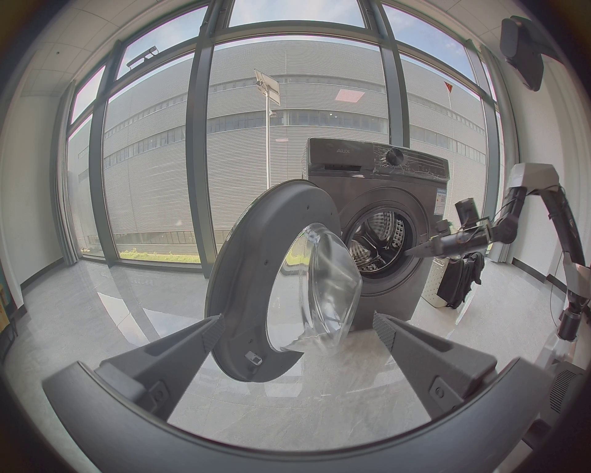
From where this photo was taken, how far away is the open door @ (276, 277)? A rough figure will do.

23 cm

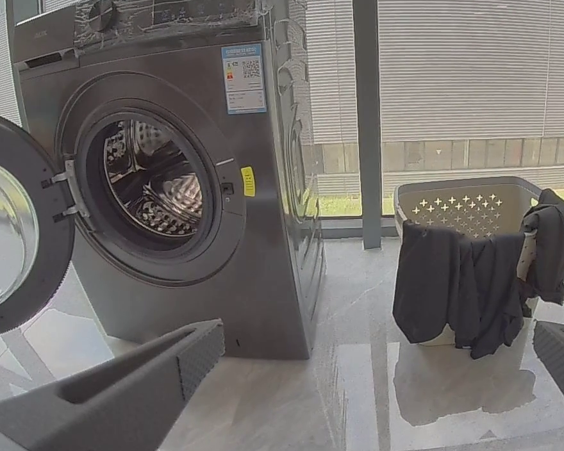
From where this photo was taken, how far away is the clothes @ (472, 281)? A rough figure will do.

60 cm

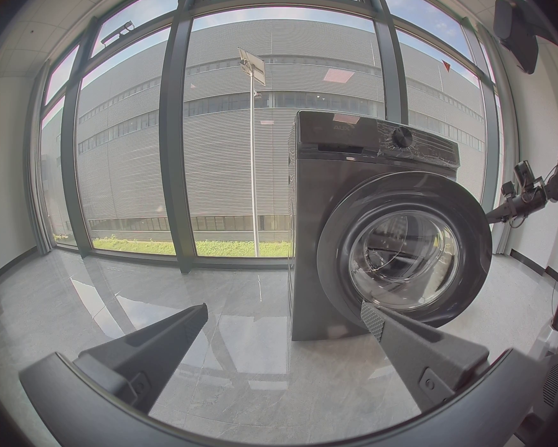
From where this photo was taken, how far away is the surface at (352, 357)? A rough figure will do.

53 cm

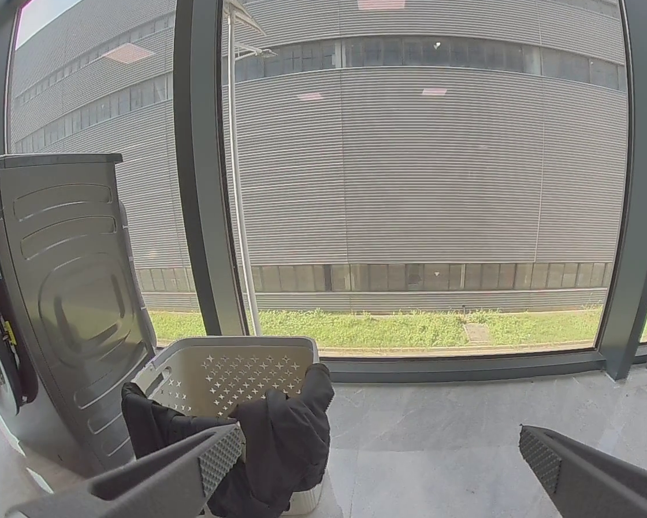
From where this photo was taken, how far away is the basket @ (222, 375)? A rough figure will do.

74 cm

